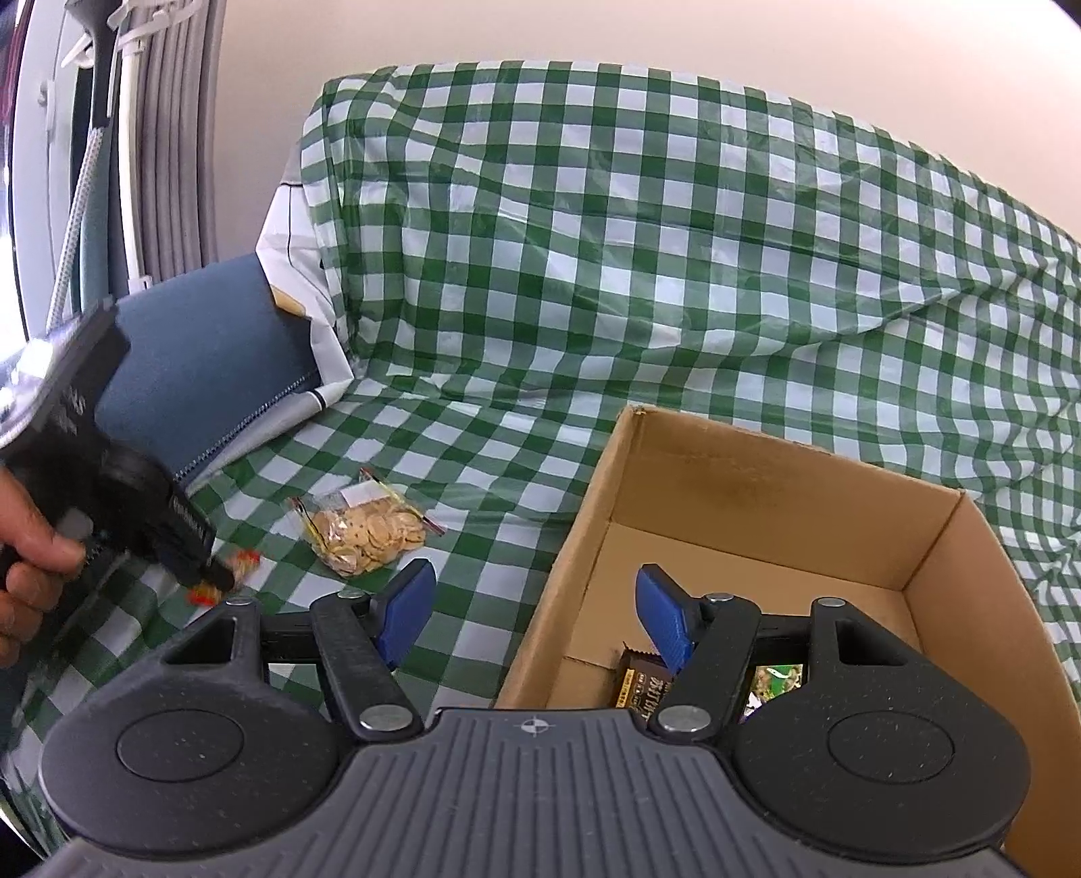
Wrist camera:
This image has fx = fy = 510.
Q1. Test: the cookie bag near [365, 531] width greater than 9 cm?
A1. no

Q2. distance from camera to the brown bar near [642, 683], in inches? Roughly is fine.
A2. 10

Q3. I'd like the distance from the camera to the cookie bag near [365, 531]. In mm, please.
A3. 348

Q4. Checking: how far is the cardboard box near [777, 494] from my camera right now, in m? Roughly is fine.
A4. 0.33

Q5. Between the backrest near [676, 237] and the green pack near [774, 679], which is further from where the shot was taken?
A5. backrest

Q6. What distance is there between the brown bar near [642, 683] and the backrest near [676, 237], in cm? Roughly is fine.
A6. 47

